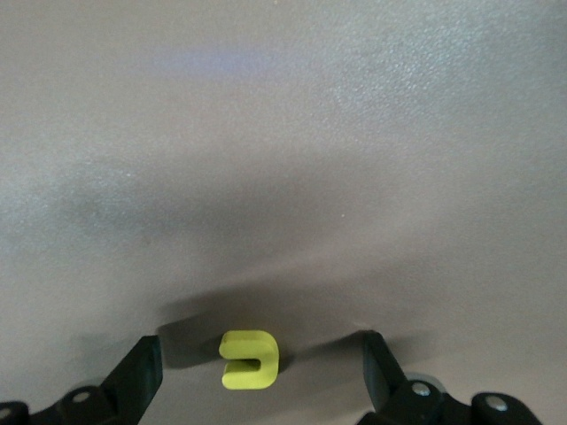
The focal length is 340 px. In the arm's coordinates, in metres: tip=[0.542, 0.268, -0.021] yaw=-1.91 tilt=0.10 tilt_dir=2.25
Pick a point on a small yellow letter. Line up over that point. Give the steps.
Small yellow letter: at (250, 359)
Spot straight below the gripper: (262, 338)
Error right in the picture ≈ -0.003 m
Error up in the picture ≈ 0.000 m
Picture right, in the arm's axes = (cos(yaw), sin(yaw)) = (cos(-1.91), sin(-1.91)) = (-0.333, -0.943)
Picture up, in the arm's axes = (-sin(yaw), cos(yaw)) = (0.943, -0.333)
Move = error right × picture right + error up × picture up = -0.003 × (-0.333, -0.943) + 0.000 × (0.943, -0.333) = (0.001, 0.003) m
Goal = tip + move = (0.542, 0.268) + (0.001, 0.003) = (0.543, 0.271) m
Length of the move = √(0.001² + 0.003²) = 0.003 m
Lined up to begin with (within 0.02 m)? 0.003 < 0.02, so yes
